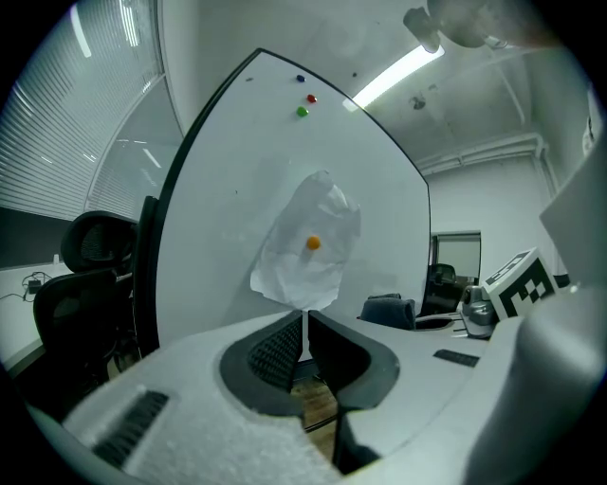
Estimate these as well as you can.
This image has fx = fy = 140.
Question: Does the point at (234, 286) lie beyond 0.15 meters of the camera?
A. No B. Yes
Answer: B

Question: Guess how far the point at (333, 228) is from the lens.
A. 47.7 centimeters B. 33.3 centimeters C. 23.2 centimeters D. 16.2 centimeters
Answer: B

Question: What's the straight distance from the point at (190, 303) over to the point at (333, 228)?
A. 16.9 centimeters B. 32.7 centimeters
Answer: B

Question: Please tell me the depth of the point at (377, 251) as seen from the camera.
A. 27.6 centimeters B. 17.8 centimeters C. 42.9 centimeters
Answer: C

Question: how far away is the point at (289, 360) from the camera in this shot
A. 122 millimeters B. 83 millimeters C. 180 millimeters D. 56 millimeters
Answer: B

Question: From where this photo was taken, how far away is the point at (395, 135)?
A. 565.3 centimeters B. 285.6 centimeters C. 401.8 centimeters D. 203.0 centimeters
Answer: D

